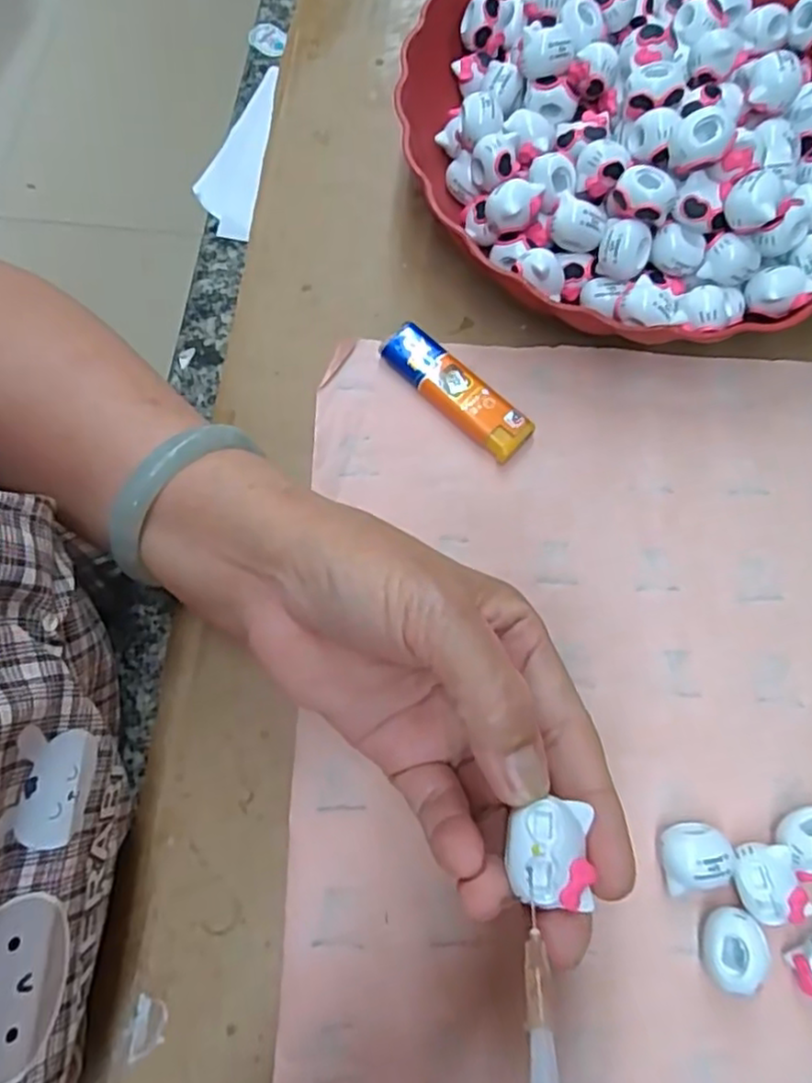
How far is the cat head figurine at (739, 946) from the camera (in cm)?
24.2
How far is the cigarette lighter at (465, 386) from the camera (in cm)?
31.3
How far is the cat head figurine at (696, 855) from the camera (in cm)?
24.8
